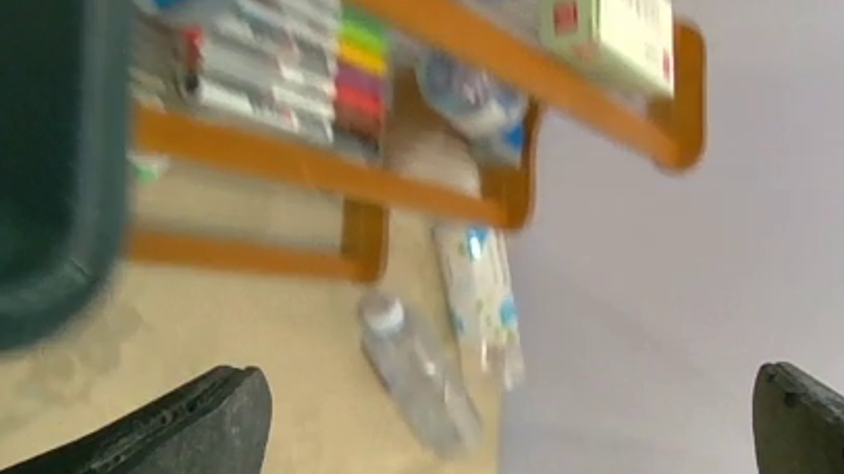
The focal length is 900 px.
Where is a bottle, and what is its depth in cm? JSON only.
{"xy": [420, 373], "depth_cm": 81.8}
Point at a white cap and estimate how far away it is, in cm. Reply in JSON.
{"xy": [383, 314], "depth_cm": 74.6}
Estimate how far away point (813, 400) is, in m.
0.119
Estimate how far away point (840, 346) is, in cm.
89.0
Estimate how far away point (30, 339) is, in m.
0.151
